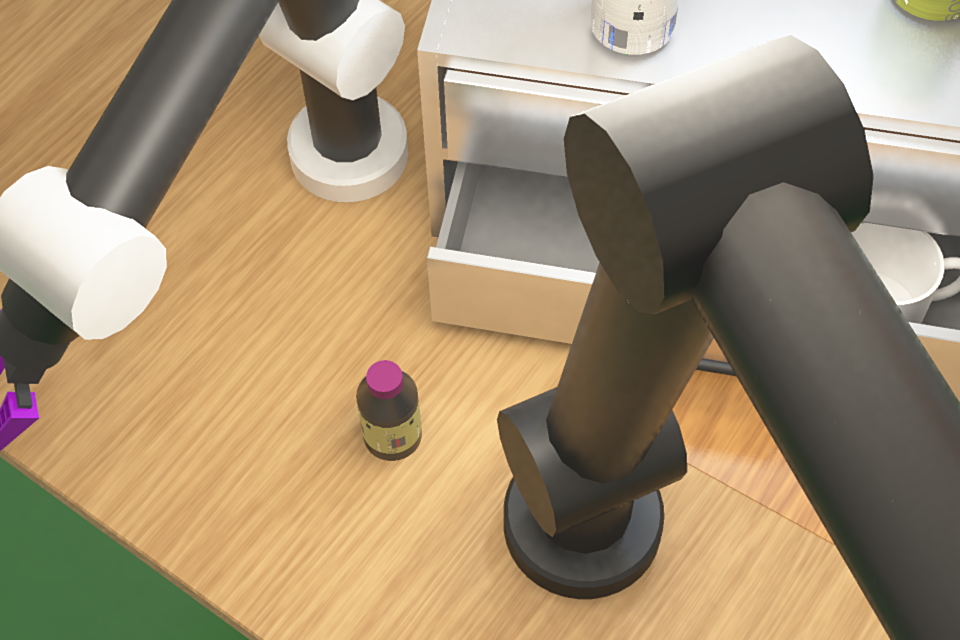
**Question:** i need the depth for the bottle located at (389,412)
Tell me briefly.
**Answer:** 4 feet, roughly.

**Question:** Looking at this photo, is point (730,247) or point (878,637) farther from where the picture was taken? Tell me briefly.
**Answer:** My answer is point (878,637).

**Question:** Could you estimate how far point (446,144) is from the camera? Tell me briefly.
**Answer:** Depth: 4 feet.

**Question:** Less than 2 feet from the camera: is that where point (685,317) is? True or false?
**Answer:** False

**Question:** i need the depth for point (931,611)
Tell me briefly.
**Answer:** Roughly 2 feet.

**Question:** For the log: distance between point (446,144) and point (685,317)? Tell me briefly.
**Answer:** ~2 feet

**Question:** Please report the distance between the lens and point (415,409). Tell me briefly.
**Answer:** Somewhere near 4 feet.

